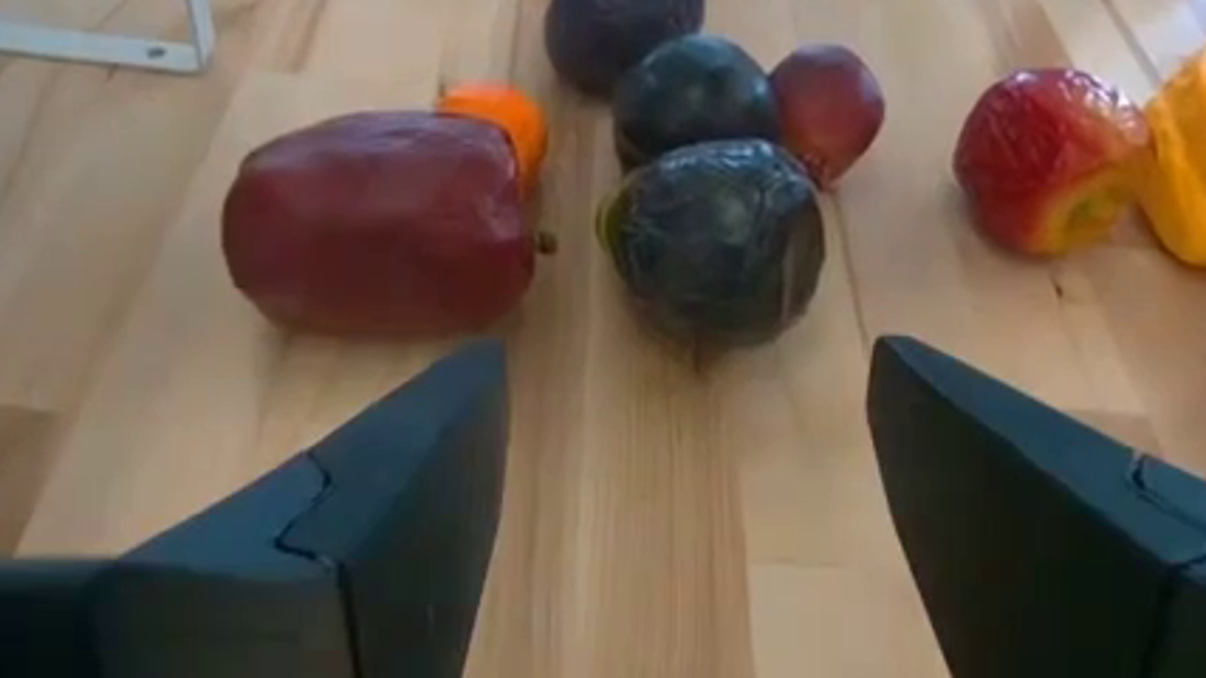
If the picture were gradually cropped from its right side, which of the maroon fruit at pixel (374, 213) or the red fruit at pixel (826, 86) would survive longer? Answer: the maroon fruit
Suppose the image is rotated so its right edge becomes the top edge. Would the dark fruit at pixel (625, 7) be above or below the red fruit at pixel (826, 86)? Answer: below
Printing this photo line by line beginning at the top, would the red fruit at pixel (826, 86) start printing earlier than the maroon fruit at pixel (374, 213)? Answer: yes
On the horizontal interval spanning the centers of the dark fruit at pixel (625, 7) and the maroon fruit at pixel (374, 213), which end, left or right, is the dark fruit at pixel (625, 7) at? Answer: right
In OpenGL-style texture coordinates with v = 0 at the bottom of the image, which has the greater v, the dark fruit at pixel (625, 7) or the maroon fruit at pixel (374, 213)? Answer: the dark fruit
